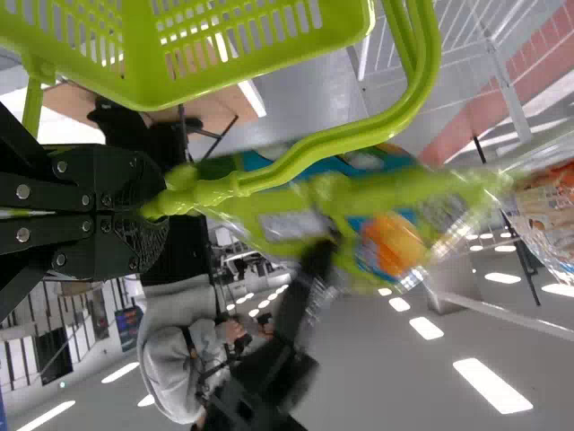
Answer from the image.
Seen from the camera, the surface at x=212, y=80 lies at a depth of 36.7 centimetres.
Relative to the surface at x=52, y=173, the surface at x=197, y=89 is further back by 22.4 centimetres.
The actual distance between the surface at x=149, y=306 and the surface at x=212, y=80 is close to 128.8 centimetres.
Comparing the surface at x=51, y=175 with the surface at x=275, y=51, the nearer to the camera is the surface at x=51, y=175.
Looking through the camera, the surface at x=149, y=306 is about 143.9 centimetres away.
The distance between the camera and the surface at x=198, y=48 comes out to 37.8 centimetres.
